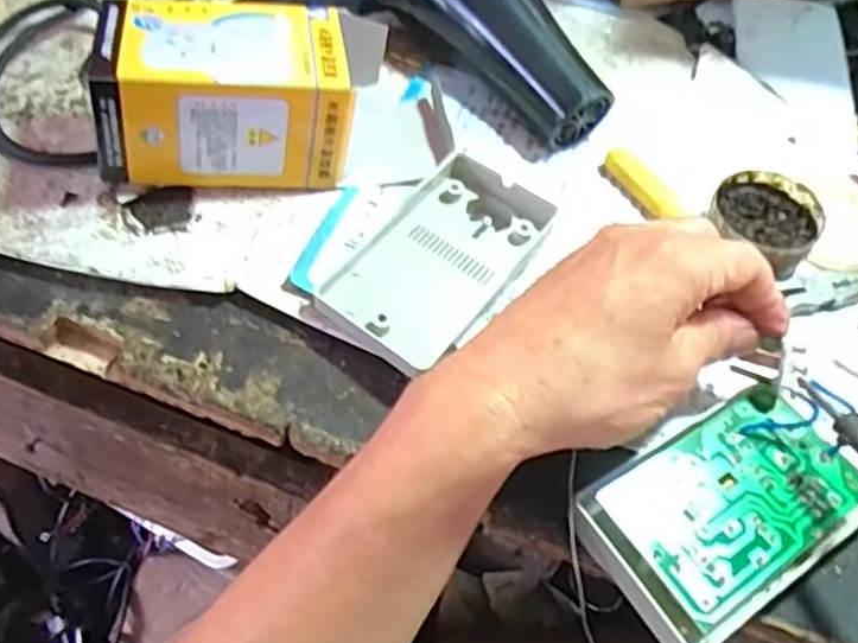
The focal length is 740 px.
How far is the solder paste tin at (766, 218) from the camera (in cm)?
39.5
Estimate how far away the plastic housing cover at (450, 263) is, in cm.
35.5
